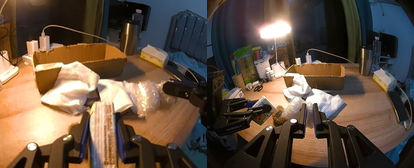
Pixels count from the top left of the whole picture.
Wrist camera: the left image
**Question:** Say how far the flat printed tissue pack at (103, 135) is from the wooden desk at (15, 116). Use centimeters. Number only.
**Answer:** 21.4

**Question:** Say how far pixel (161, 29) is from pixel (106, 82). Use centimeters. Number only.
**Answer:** 207.8

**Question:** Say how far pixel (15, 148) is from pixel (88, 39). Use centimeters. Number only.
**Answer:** 102.9

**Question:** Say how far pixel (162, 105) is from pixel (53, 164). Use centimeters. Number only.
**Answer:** 15.4

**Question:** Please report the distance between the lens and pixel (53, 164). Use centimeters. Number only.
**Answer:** 5.0

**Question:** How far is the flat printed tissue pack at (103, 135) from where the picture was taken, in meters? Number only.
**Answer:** 0.090

